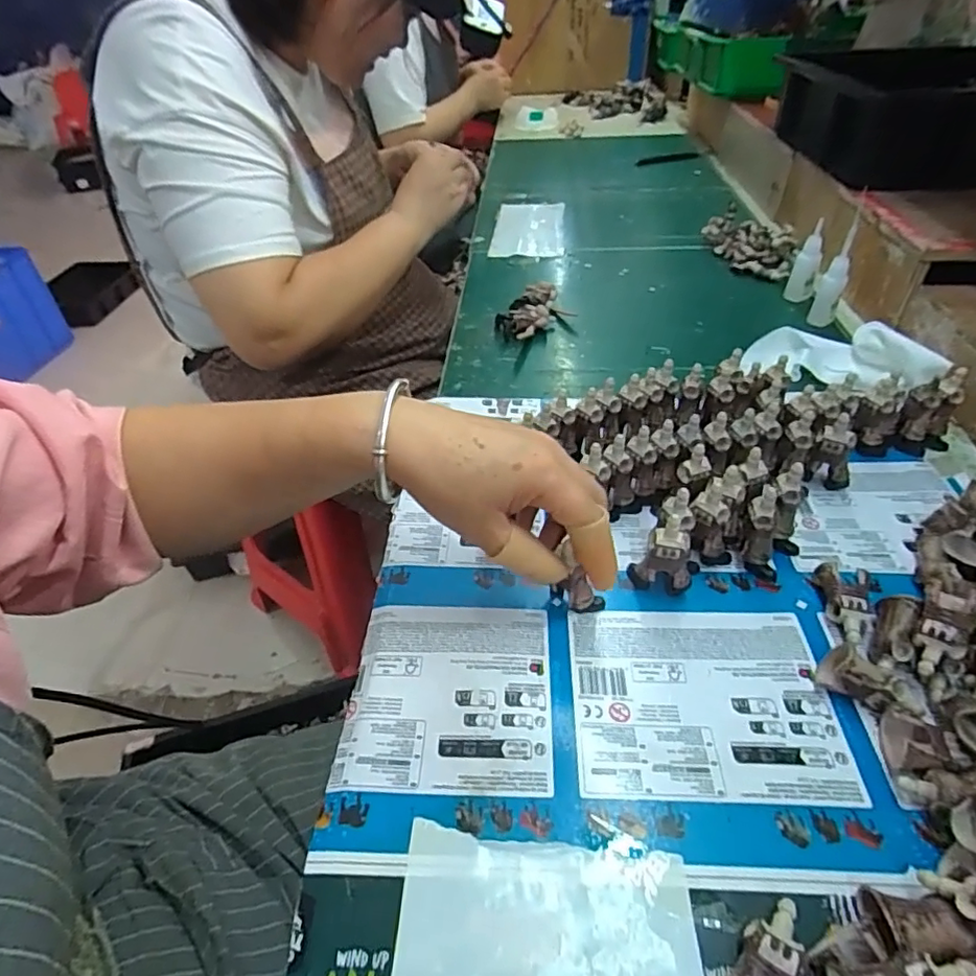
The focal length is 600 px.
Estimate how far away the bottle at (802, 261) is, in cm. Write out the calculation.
Edge pixels: (823, 218), (793, 303)
Actual size ~ 9.8 cm
Size in the image = sqrt((823 - 793)**2 + (303 - 218)**2) = 90 px
Depth = focal length * actual size / size in the image = 600 * 9.8 / 90 = 65.3 cm
